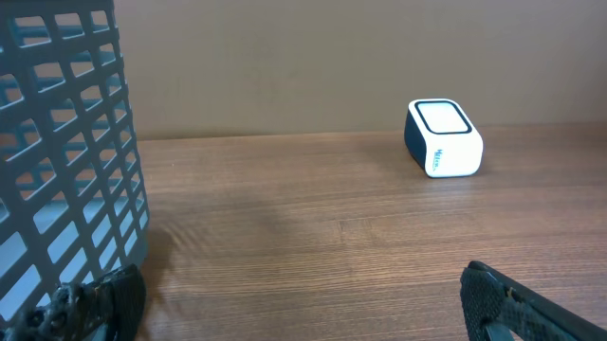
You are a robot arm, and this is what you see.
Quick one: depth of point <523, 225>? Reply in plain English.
The camera is separated from point <523, 225> by 0.373 meters.

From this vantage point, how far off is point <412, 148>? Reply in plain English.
The z-distance from the camera to point <412, 148> is 0.525 meters.

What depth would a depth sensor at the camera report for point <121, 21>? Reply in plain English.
The distance from the camera to point <121, 21> is 0.513 meters.

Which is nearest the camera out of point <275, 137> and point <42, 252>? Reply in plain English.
Of point <275, 137> and point <42, 252>, the lower depth value goes to point <42, 252>.

